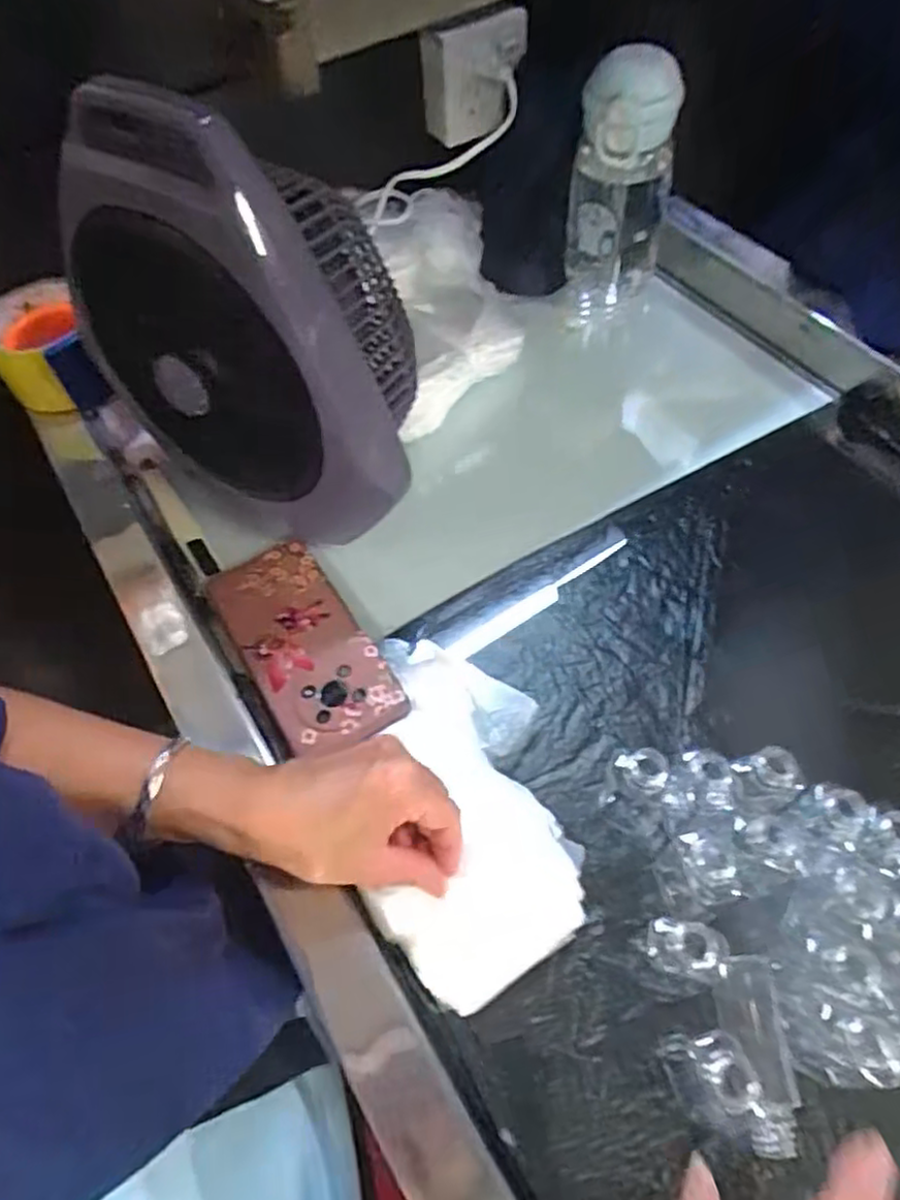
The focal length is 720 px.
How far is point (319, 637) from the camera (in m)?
0.47
